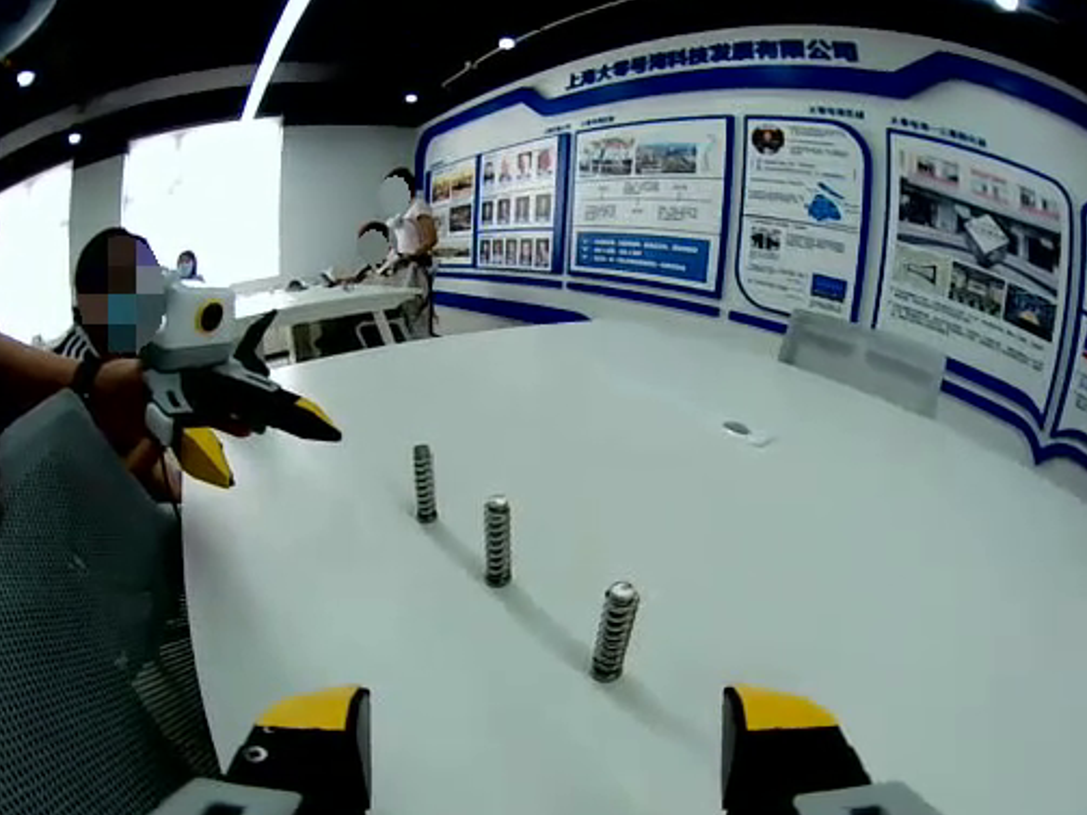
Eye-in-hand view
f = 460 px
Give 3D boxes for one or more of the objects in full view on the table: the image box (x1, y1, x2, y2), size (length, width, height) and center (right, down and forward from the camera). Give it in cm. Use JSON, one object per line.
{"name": "metal spring", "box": [590, 582, 640, 683], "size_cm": [1.4, 1.1, 5.8], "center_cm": [3.2, 10.7, 18.9]}

